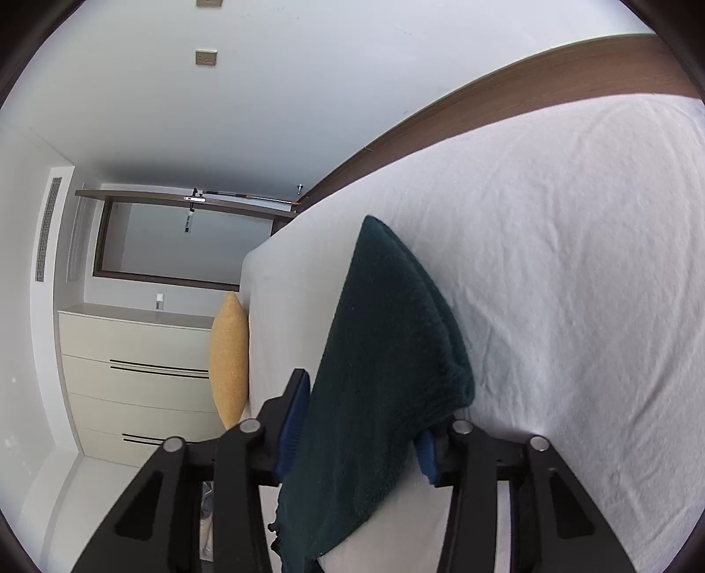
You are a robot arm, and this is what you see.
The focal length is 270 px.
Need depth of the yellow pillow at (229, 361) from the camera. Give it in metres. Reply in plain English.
From the viewpoint of this photo, the yellow pillow at (229, 361) is 0.765 metres away.
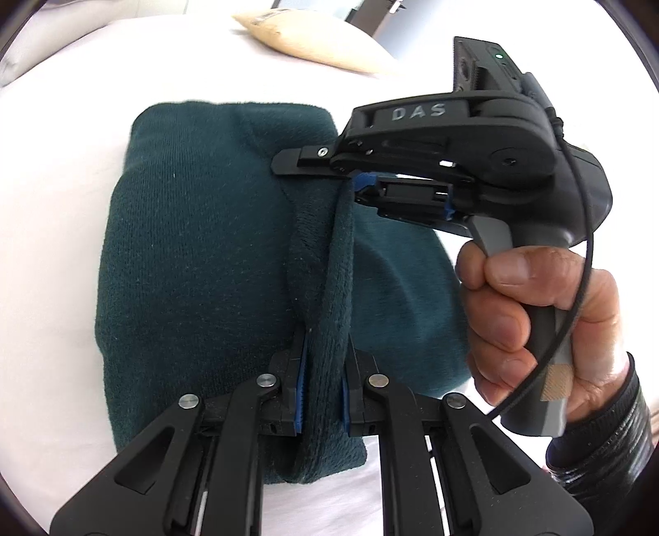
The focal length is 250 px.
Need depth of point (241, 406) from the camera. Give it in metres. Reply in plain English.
From the viewpoint of this photo, point (241, 406) is 0.064 metres away.
